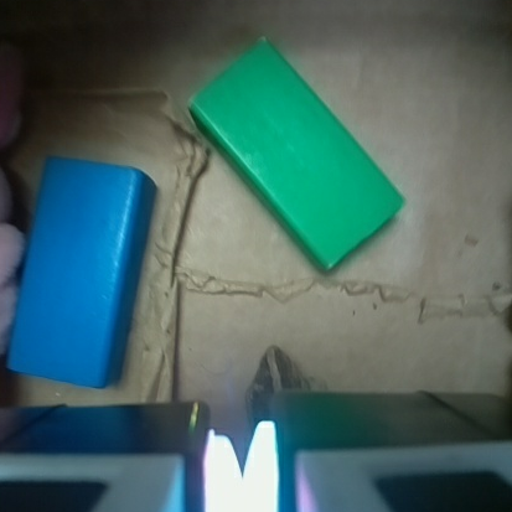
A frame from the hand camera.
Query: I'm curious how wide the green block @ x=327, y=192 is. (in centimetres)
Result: 2.9 cm.
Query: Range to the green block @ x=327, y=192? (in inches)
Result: 4.4 in.
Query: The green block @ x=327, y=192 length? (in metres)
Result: 0.060 m.
